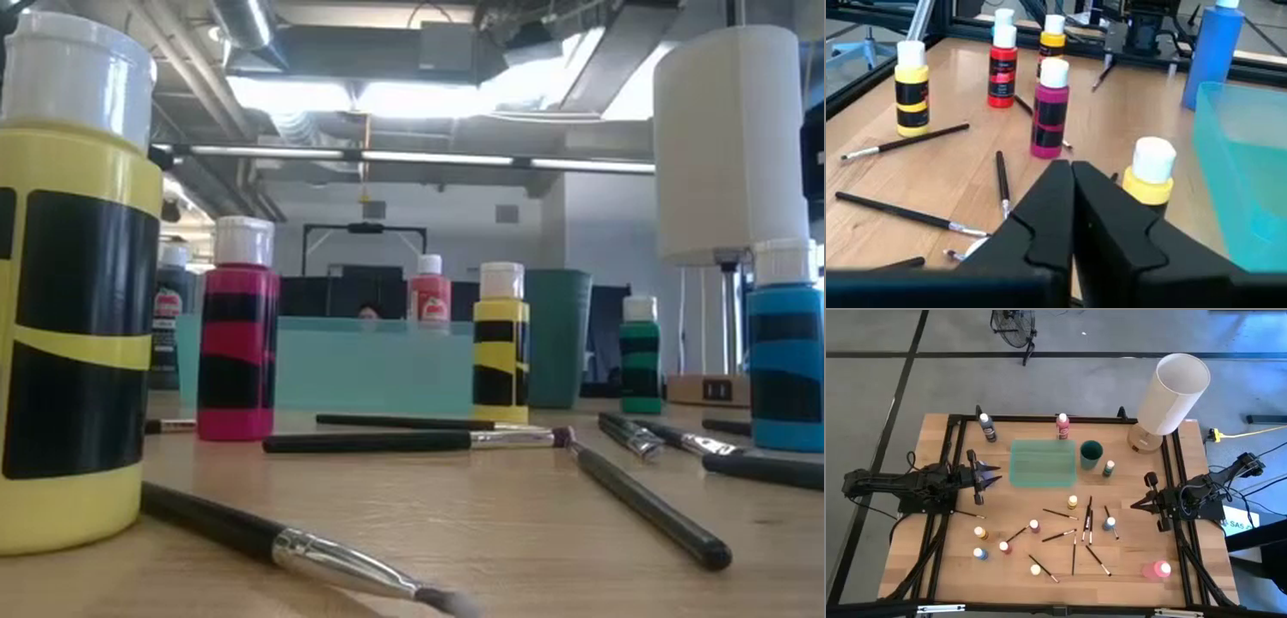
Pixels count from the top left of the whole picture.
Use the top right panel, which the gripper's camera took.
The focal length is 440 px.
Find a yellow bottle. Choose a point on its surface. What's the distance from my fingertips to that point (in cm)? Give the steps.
Where the fingertips would meet: pixel (1075, 179), depth ≈ 10.9 cm
Yellow bottle: pixel (1151, 169), depth ≈ 29.2 cm
Forward = object depth − fingertip depth = 29.2 − 10.9 = 18.3 cm
Right of the fingertips ≈ 6.8 cm
Down from the fingertips ≈ 2.4 cm
Distance = √(forward² + right² + down²) = √(18.3² + 6.8² + 2.4²) = 19.7 cm
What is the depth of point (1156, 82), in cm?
68.3
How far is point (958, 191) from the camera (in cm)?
39.4
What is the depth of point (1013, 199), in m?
0.39
